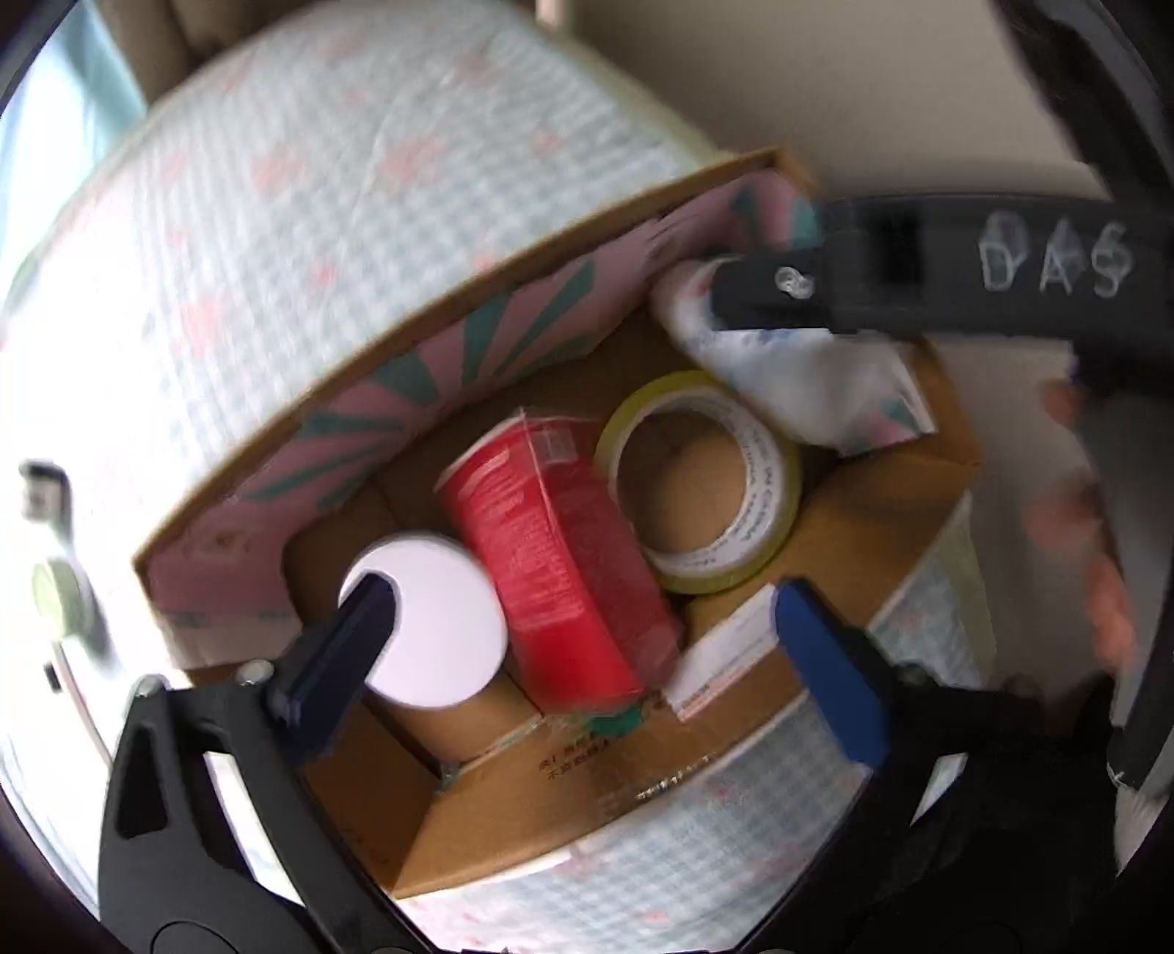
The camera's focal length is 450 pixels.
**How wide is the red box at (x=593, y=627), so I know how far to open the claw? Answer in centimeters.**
roughly 5.6 cm

